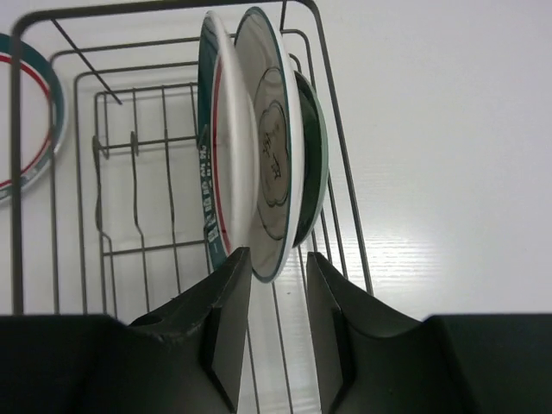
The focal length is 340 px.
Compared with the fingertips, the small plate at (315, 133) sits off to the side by 1.0 inches right.
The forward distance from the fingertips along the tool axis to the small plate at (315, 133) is 4.4 inches.
